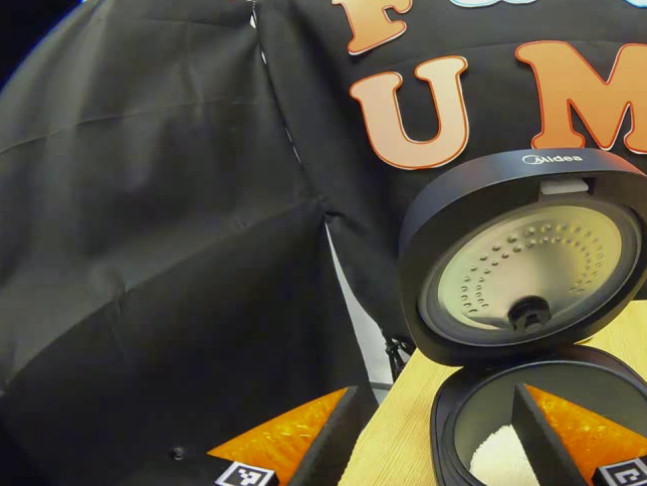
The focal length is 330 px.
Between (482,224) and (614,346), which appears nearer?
(482,224)

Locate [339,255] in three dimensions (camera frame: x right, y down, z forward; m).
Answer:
(0.053, 0.047, 1.102)

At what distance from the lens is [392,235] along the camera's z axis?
0.99m

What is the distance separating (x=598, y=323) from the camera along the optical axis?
224mm

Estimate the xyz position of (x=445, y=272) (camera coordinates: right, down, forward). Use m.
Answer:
(0.093, 0.025, 0.231)

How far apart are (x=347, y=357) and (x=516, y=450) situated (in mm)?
929

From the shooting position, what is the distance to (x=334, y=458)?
0.10 metres

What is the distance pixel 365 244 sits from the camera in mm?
1065

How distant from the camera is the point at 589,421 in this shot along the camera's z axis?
0.07 m

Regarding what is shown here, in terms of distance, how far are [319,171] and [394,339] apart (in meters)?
0.75

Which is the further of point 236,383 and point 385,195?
point 385,195

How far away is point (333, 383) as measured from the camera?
105.7 centimetres

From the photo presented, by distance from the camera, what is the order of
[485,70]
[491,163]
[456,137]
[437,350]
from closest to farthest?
1. [491,163]
2. [437,350]
3. [485,70]
4. [456,137]

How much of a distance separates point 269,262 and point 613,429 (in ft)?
2.77

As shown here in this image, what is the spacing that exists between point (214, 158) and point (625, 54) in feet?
3.19

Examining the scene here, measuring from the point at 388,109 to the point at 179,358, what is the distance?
0.83 m

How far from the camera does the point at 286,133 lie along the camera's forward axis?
100.6 centimetres

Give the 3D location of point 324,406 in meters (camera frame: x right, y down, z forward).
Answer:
(-0.005, 0.080, 0.126)

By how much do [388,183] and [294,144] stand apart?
35.1 cm

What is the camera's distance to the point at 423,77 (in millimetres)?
672

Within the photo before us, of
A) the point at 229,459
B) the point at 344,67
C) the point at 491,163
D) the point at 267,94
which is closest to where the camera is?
the point at 229,459

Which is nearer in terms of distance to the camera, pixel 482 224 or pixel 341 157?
pixel 482 224

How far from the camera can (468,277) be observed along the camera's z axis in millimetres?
236
